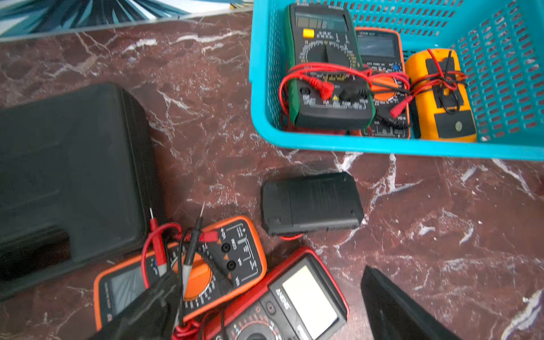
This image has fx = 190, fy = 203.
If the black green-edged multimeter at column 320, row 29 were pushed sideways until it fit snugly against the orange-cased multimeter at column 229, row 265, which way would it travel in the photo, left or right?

Left.

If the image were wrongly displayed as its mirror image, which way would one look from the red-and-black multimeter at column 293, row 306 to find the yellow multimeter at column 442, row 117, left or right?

Left.

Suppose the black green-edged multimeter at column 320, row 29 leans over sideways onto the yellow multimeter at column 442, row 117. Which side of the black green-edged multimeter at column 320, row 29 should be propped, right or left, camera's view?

Right.

